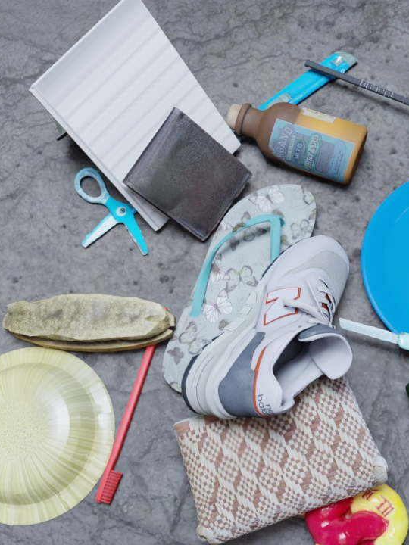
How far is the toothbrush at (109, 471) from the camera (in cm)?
73.2
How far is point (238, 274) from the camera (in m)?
0.72
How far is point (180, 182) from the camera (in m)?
0.74
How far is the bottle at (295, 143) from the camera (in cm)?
79.1
